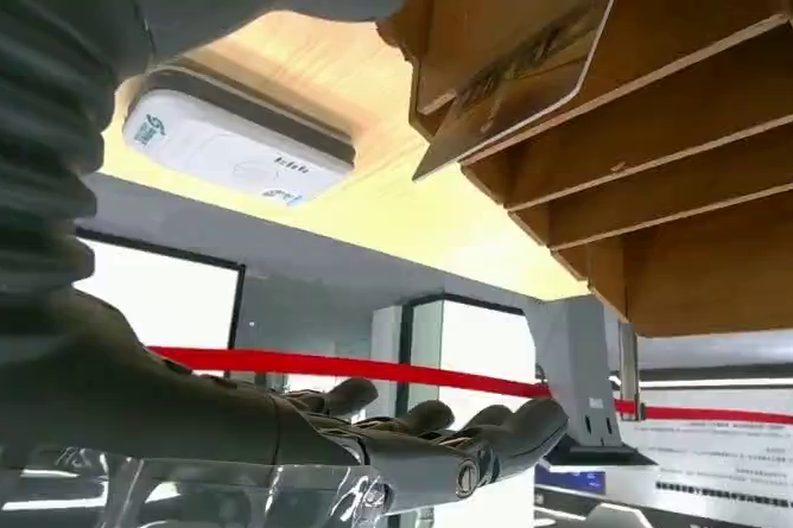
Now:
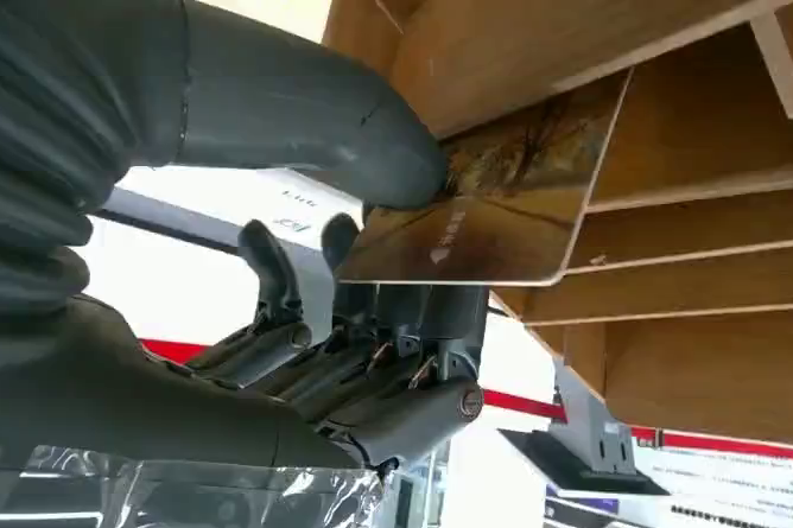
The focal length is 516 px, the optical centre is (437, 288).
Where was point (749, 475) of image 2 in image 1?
[728, 445]
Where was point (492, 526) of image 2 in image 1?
[484, 515]
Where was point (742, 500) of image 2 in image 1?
[722, 470]
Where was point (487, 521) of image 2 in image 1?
[479, 511]
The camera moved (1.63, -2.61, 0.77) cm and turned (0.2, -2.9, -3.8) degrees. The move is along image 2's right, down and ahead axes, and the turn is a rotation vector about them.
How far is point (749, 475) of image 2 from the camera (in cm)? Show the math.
Match in image 1: (728, 445)
Lens distortion: small
Corrected for the turn = (728, 445) rotated by (-0.2, 2.9, 3.8) degrees = (752, 472)
Shift in x = 752 − 749 = 3 px, too small to triangulate
Estimated depth ≈ 593.9 cm
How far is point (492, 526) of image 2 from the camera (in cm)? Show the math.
Match in image 1: (484, 515)
Lens distortion: small
Corrected for the turn = (484, 515) rotated by (-0.2, 2.9, 3.8) degrees = (495, 522)
Shift in y = 522 − 526 = -4 px, too small to triangulate
Estimated depth ≈ 346.5 cm
